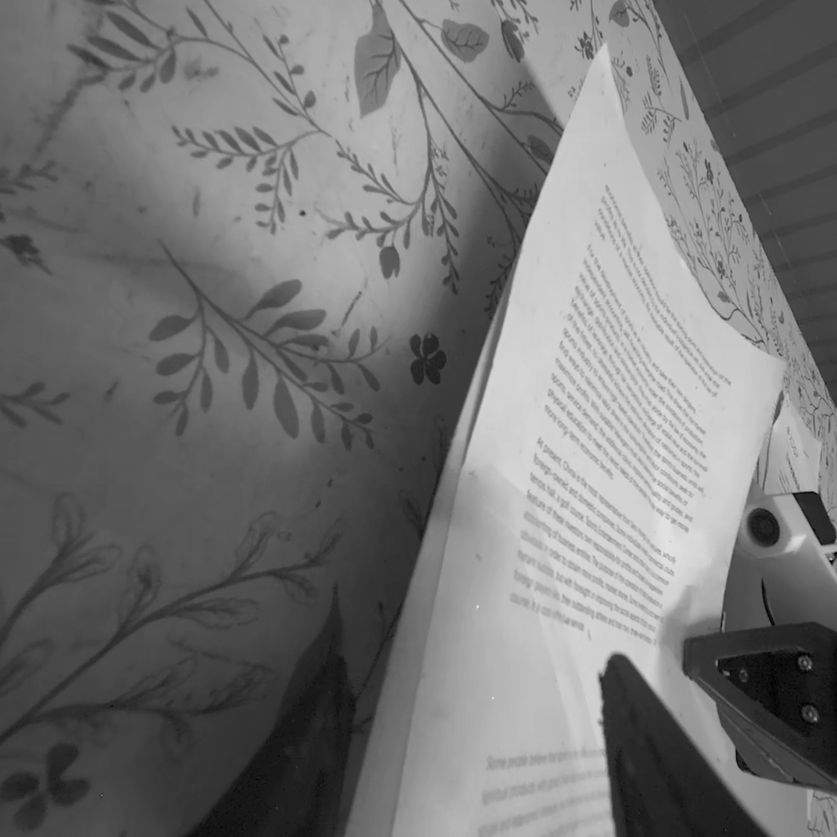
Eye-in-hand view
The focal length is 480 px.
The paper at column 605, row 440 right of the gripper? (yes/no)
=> yes
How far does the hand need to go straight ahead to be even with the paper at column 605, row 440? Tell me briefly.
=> Around 10.2 cm forward.
